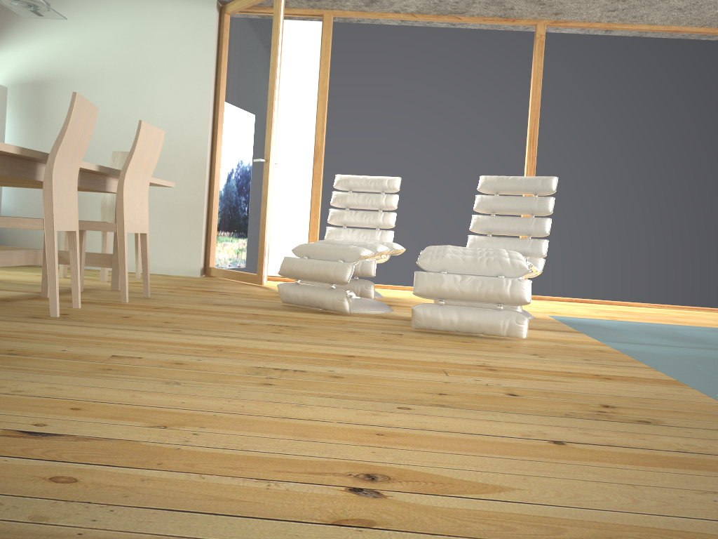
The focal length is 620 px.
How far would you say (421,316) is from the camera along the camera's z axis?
9.99 ft

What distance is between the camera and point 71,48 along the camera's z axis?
5548 millimetres

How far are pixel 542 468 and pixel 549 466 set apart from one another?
3cm

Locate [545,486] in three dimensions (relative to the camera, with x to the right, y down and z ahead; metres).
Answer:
(0.36, 0.45, 1.19)

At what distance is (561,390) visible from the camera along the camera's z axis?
2.02m

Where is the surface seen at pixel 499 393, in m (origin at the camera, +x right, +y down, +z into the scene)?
(0.43, 0.44, 1.92)

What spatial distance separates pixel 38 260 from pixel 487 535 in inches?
147

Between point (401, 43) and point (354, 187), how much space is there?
1.41 meters

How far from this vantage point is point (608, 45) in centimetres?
544

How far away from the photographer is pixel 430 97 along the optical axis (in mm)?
5530

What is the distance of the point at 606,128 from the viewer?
214 inches

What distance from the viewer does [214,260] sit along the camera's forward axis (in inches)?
218

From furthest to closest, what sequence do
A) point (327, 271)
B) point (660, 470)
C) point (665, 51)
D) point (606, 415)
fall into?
1. point (665, 51)
2. point (327, 271)
3. point (606, 415)
4. point (660, 470)

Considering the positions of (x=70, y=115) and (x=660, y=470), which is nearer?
(x=660, y=470)

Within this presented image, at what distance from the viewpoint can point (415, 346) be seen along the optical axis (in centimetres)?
267

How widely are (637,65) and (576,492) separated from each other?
514cm

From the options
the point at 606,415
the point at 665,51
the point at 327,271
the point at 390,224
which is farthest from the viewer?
the point at 665,51

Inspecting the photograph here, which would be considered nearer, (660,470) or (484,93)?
(660,470)

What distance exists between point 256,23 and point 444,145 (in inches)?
75.0

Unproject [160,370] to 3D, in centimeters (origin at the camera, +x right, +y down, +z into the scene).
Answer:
(-61, 37, 193)

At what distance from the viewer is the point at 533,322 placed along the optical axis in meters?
3.81

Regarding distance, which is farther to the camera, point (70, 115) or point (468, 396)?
point (70, 115)

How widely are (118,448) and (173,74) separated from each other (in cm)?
482
